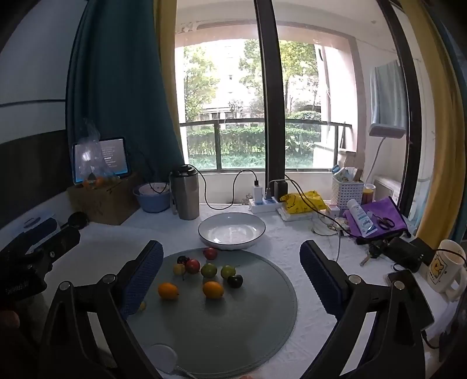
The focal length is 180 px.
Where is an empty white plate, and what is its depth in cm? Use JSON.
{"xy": [232, 229], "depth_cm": 50.6}
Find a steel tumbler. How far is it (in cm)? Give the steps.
Location: (185, 194)
Edges: (182, 165), (186, 220)
Span in the image = √((186 - 182)² + (220 - 165)²) = 55 px
Physical span ≈ 18.3 cm
Distance = focal length × physical span / span in the image = 180 × 18.3 / 55 = 59.9 cm
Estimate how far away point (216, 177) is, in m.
2.142
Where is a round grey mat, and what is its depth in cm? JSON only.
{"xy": [257, 315], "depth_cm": 23.9}
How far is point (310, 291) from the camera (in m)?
0.272
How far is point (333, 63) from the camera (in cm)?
164.4
